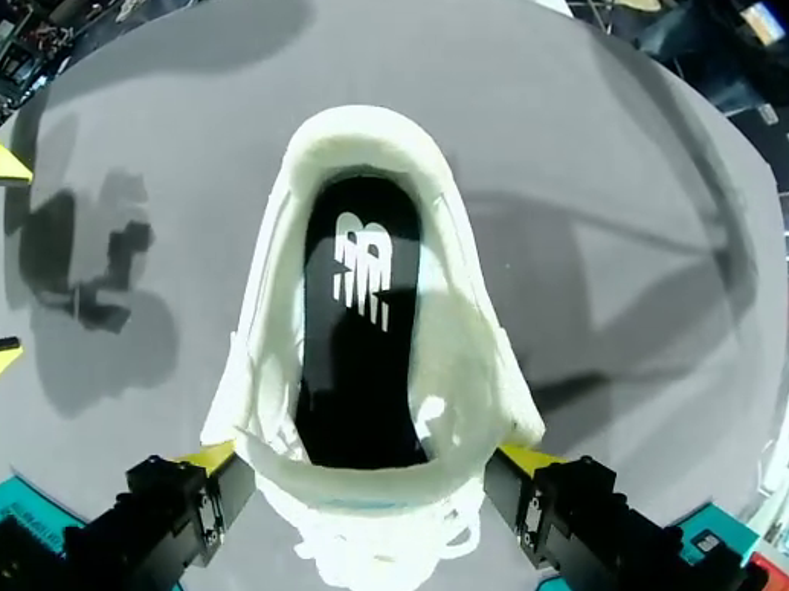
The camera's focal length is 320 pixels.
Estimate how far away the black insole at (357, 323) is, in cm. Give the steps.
Actual size ≈ 5.6 cm
Edge pixels: (306, 325), (413, 322)
Apparent size = √((413 - 306)² + (325 - 322)²) = 107 px
Distance = focal length · actual size / apparent size = 320 · 5.6 / 107 = 16.7 cm
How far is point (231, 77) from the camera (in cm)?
18.1
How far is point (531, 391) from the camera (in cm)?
21.3
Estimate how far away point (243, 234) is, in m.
0.20
